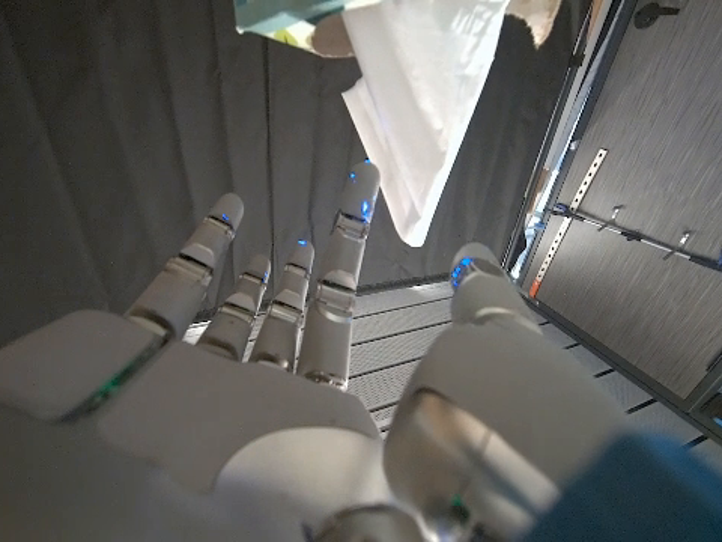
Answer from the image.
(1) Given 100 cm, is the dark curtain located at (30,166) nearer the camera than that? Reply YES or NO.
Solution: YES.
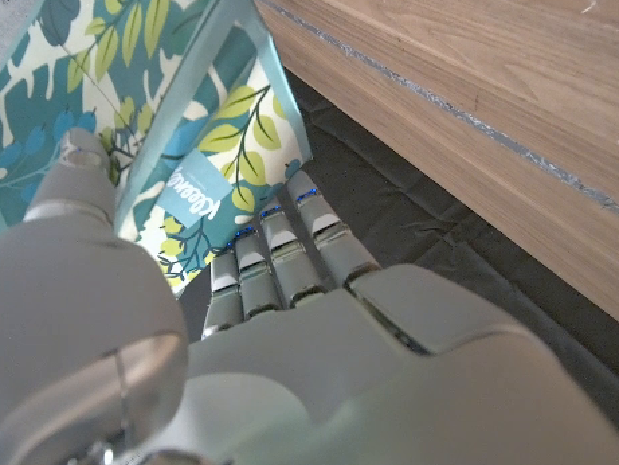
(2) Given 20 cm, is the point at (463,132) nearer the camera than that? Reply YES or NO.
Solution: NO.
